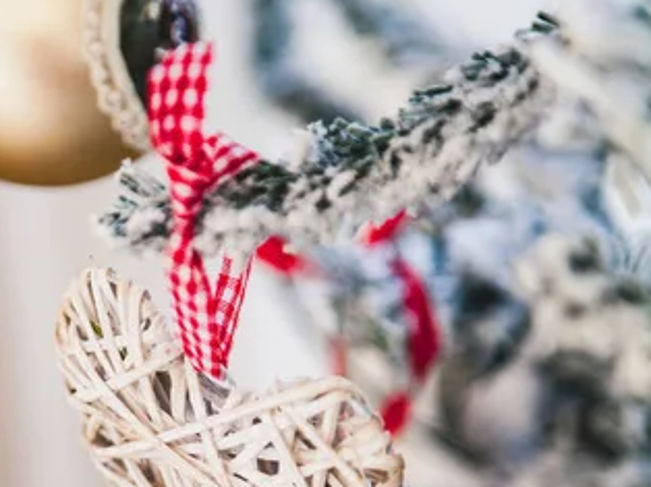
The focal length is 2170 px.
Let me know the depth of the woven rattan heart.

18.7 in

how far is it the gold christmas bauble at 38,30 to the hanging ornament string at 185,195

2.9 in

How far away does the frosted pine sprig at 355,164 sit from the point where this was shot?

18.7 in

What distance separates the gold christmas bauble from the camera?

20.9 in

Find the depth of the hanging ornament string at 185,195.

19.1 in

